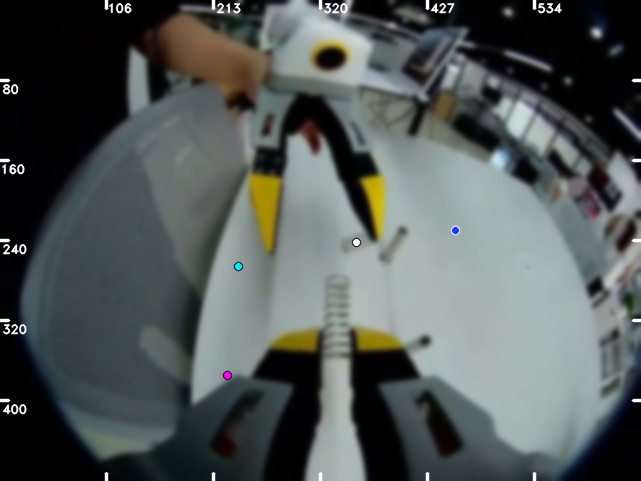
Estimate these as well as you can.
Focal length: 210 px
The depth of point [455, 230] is thirty-three centimetres.
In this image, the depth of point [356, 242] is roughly twenty-seven centimetres.
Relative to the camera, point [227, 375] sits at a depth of fifteen centimetres.
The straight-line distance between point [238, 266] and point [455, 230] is thirty-four centimetres.
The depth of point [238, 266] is twenty-two centimetres.
